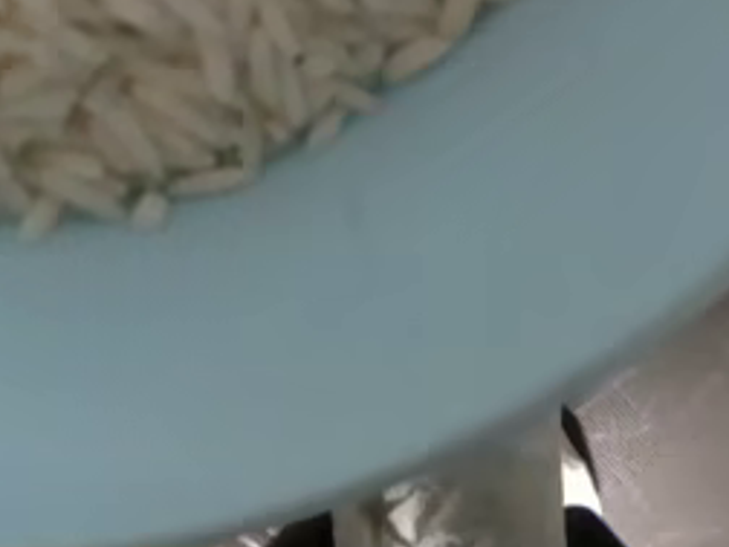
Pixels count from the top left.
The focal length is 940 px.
What distance separates the point at 519,467 from the camera in cm? Round it. About 8 centimetres.
Please tell me the depth of the point at 640,146 as seen from the camera. I need it in cm. Round it. The camera is 5 centimetres from the point at 640,146.
Tell me how far into the scene the point at 108,322 sits, measured from the camera. I need it in cm. Round it. 6 centimetres or so.
Determine the distance from the point at 108,322 to the point at 519,467. I need it in cm. Round it. Somewhere around 4 centimetres.
